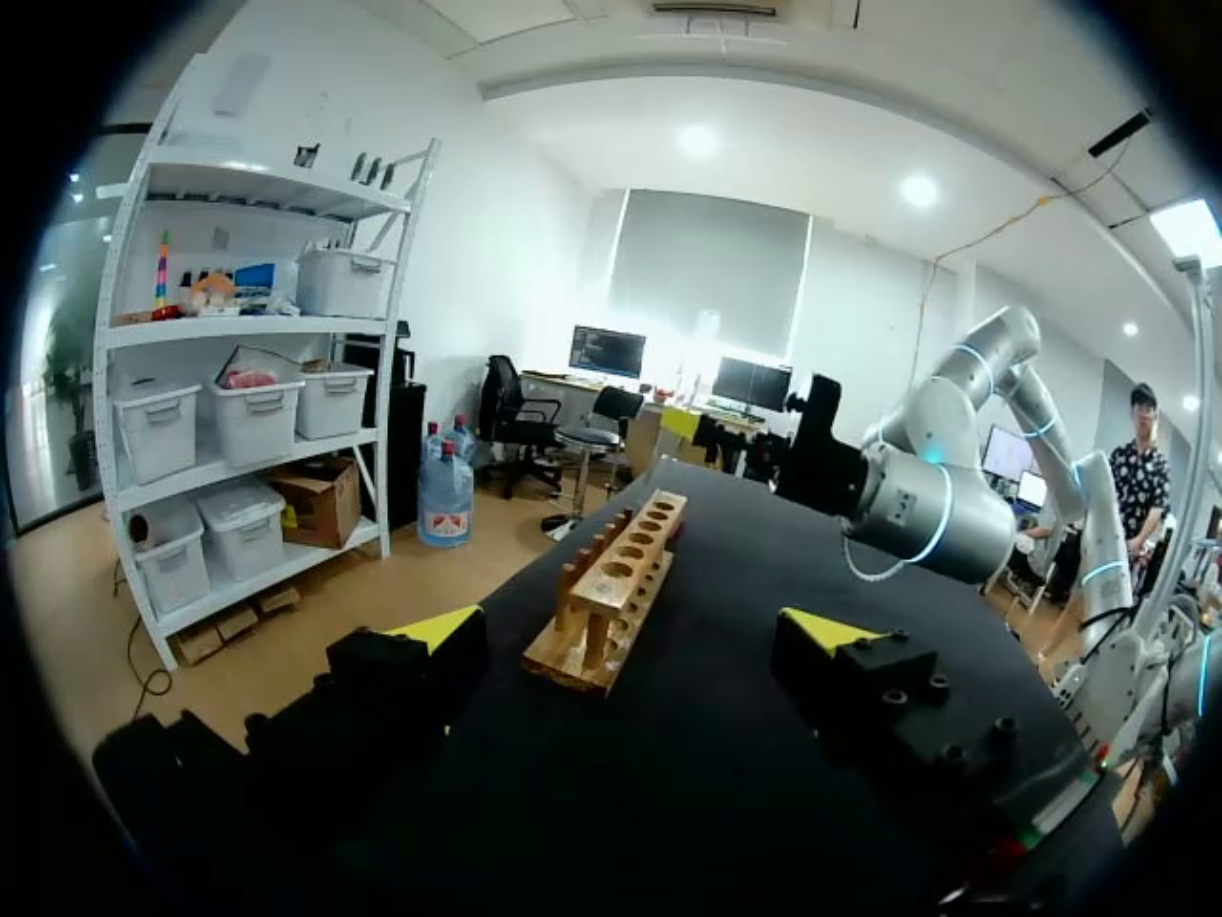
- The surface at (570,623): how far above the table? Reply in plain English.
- It's 0.8 in up.
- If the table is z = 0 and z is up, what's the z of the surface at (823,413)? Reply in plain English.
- Its height is 8.6 in.
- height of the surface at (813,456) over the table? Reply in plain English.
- Its height is 7.2 in.
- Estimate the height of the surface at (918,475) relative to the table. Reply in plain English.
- It's 7.6 in up.
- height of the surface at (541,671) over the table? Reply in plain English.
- It's 0.0 in up.
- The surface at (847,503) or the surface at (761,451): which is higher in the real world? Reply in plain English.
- It's the surface at (761,451).
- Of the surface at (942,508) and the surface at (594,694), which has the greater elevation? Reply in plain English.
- The surface at (942,508) is higher.
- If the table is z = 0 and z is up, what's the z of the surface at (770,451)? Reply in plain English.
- It's 6.9 in up.
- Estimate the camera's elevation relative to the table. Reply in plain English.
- The camera is at 8.9 in.
